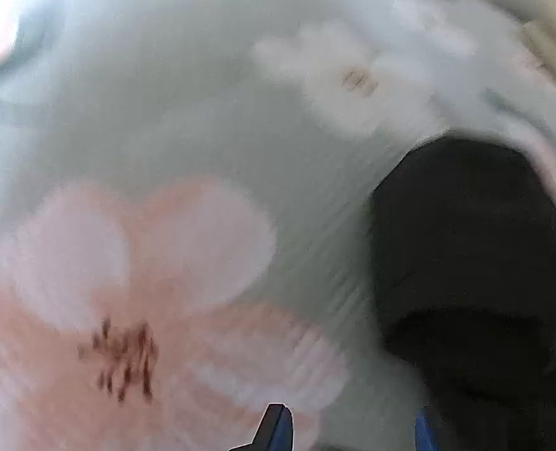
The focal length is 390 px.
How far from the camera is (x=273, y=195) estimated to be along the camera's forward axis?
26.2cm

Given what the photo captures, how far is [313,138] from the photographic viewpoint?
306 mm

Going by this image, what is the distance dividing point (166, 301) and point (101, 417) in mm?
69

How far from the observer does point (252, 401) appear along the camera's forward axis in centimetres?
18.5

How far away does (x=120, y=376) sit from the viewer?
0.566ft

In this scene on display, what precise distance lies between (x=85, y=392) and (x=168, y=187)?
129mm

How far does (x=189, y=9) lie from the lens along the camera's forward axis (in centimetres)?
36.3

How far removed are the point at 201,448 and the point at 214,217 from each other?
132 mm

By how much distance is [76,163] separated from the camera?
0.758 feet

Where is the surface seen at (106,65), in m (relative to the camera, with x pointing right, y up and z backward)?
(-0.144, 0.136, -0.285)

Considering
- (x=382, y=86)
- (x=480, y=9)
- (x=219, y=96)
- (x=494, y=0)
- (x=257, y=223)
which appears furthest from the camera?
(x=494, y=0)

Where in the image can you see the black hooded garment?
(486, 274)

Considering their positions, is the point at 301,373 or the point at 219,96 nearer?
the point at 301,373

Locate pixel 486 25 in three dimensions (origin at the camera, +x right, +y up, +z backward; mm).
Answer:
(447, 506, -756)

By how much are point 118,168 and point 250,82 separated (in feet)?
0.457

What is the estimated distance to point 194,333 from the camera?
0.197 meters

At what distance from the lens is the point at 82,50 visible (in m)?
0.289

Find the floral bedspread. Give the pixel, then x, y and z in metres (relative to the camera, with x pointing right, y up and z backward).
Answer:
(124, 286), at (-0.083, -0.029, -0.199)

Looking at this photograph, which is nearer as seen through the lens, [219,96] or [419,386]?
[419,386]
